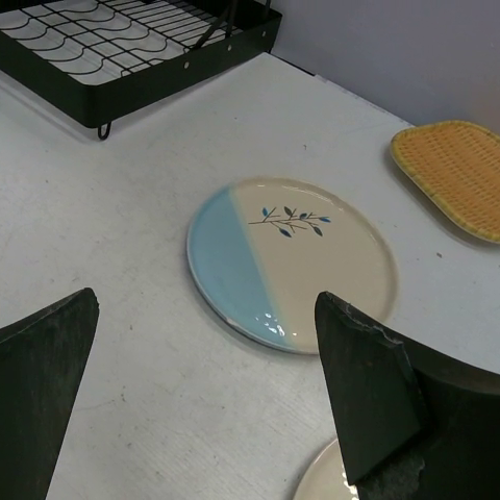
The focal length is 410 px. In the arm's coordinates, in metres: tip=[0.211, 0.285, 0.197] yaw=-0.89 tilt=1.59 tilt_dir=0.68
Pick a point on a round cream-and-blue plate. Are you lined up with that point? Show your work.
Round cream-and-blue plate: pixel (274, 242)
Going straight down, the gripper lands at: (175, 442)
Gap right in the picture ≈ 0.082 m
Gap up in the picture ≈ 0.187 m
Picture right, in the arm's axes = (cos(yaw), sin(yaw)) = (cos(-0.89), sin(-0.89)) = (0.629, -0.777)
Picture up, in the arm's axes = (-sin(yaw), cos(yaw)) = (0.777, 0.629)
Move = gap right · picture right + gap up · picture up = 0.082 · (0.629, -0.777) + 0.187 · (0.777, 0.629) = (0.197, 0.054) m
Goal = tip + move = (0.211, 0.285) + (0.197, 0.054) = (0.408, 0.339) m
Length of the move = √(0.197² + 0.054²) = 0.204 m
Lined up (within 0.02 m)? 0.204 ≥ 0.02, so no
